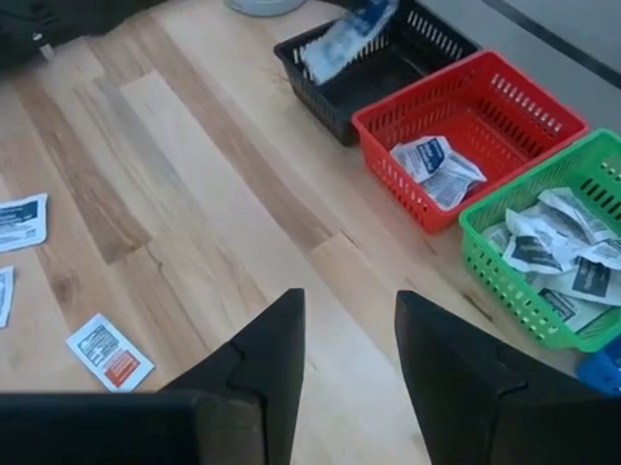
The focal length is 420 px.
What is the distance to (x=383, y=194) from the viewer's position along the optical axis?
0.36 metres

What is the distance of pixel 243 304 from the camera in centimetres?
31.6

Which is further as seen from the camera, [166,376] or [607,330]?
[166,376]

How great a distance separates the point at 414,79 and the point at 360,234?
19.0 cm

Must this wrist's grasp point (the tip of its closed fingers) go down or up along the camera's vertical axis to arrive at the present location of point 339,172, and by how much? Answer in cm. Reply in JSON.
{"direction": "up", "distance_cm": 7.2}

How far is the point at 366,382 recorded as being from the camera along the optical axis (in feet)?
0.94

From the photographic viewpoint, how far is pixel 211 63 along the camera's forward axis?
1.468ft

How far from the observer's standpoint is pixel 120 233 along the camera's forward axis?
348mm

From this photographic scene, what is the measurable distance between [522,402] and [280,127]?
14.68 inches

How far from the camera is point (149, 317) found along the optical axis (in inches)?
12.29

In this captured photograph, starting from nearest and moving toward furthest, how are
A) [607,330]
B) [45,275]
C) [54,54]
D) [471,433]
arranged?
1. [471,433]
2. [607,330]
3. [45,275]
4. [54,54]

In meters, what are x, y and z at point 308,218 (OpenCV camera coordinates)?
(-0.001, -0.011, 0.352)

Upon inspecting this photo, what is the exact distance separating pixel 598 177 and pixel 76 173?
1.462 feet

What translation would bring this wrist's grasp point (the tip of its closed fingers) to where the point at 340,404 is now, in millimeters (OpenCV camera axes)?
(10, 97, 171)

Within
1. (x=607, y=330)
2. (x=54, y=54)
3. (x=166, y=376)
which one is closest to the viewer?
(x=607, y=330)

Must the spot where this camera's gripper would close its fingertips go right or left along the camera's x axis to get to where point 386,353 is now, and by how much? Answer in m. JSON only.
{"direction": "right", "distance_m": 0.043}

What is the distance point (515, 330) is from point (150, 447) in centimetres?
31.8

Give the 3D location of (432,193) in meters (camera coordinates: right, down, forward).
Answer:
(0.100, -0.032, 0.343)

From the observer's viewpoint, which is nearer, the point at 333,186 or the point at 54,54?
the point at 333,186

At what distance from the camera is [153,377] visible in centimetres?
29.1

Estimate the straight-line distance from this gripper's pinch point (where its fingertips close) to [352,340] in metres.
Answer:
0.20

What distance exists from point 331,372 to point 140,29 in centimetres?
43.4

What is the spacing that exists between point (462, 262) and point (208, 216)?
0.687 ft

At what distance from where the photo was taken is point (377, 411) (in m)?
0.28

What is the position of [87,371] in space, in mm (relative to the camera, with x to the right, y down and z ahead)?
(-157, 98, 294)

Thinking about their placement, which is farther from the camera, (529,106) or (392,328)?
(529,106)

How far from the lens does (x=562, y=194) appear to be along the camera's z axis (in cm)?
33.8
